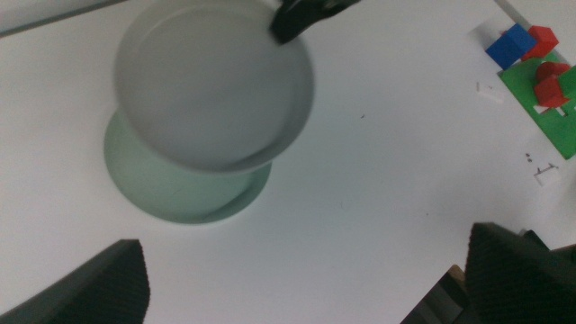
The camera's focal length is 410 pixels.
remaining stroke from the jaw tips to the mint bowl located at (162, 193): 0.31 m
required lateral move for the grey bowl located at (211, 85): left
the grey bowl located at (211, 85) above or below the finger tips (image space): above
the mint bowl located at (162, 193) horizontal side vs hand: left
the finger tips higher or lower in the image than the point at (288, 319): higher
